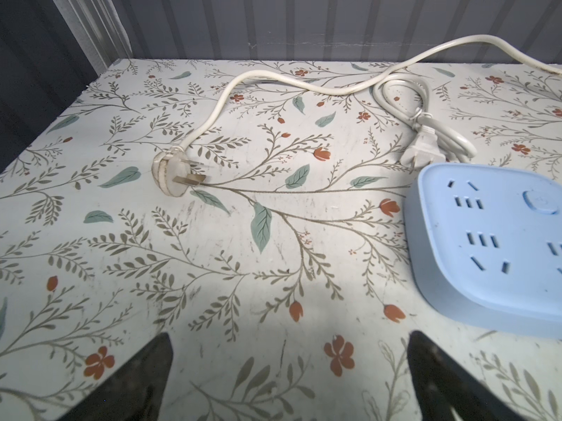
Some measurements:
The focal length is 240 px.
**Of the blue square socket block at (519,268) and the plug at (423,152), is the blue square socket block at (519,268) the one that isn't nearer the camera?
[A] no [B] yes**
A

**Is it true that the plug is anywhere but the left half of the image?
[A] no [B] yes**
B

